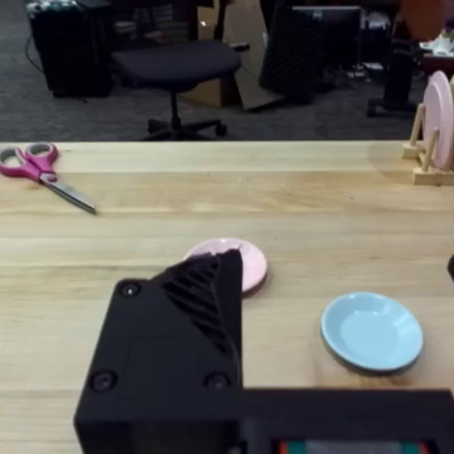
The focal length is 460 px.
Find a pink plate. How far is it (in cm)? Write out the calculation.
Location: (439, 117)
Edge pixels: (437, 165), (440, 72)
Apparent span = √((440 − 437)² + (165 − 72)²) = 93 px
True span ≈ 10.7 cm
Distance = focal length × true span ÷ apparent span = 460 × 10.7 ÷ 93 = 52.9 cm
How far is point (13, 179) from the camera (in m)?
0.57
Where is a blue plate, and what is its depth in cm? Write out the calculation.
Location: (368, 325)
Edge pixels: (322, 332), (421, 332)
Apparent span = 421 − 322 = 99 px
True span ≈ 7.9 cm
Distance = focal length × true span ÷ apparent span = 460 × 7.9 ÷ 99 = 36.7 cm
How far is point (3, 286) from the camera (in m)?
0.42
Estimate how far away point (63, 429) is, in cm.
31.1
